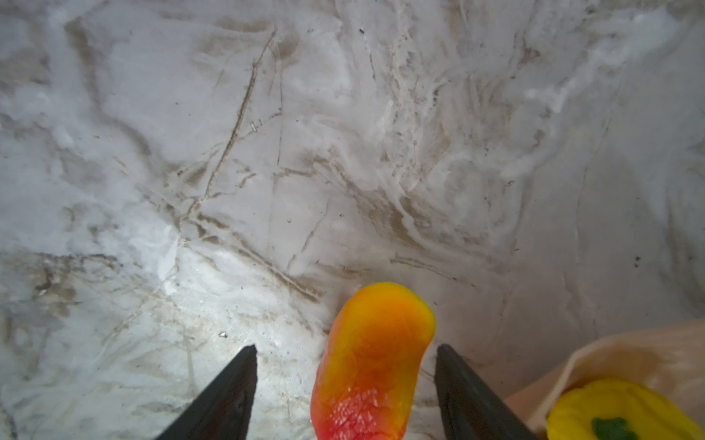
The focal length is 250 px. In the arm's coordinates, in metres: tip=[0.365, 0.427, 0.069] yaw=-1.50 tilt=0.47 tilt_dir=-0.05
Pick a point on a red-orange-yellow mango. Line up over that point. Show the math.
Red-orange-yellow mango: pixel (375, 358)
Where the gripper would land: (341, 341)
Gap right in the image: about 0.014 m
Gap up in the image: about -0.003 m
Image right, in the arm's axes = (cos(yaw), sin(yaw)) = (cos(-1.50), sin(-1.50)) = (0.071, -0.997)
Image up, in the arm's axes = (-sin(yaw), cos(yaw)) = (0.997, 0.071)
Move = gap right * image right + gap up * image up = 0.014 * (0.071, -0.997) + (-0.003) * (0.997, 0.071) = (-0.002, -0.014) m
Goal = tip + move = (0.365, 0.427) + (-0.002, -0.014) = (0.363, 0.413) m
Distance to move = sqrt((-0.002)^2 + (-0.014)^2) = 0.014 m
Lined up before the move (within 0.02 m)? 0.014 < 0.02, so yes
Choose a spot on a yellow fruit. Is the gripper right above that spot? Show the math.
Yellow fruit: pixel (610, 403)
Where the gripper would land: (341, 341)
Gap right in the image: about 0.129 m
Gap up in the image: about -0.033 m
Image right, in the arm's axes = (cos(yaw), sin(yaw)) = (cos(-1.50), sin(-1.50)) = (0.071, -0.997)
Image up, in the arm's axes = (-sin(yaw), cos(yaw)) = (0.997, 0.071)
Move = gap right * image right + gap up * image up = 0.129 * (0.071, -0.997) + (-0.033) * (0.997, 0.071) = (-0.024, -0.131) m
Goal = tip + move = (0.365, 0.427) + (-0.024, -0.131) = (0.341, 0.296) m
Distance to move = sqrt((-0.024)^2 + (-0.131)^2) = 0.133 m
Lined up (within 0.02 m)? 0.133 >= 0.02, so no
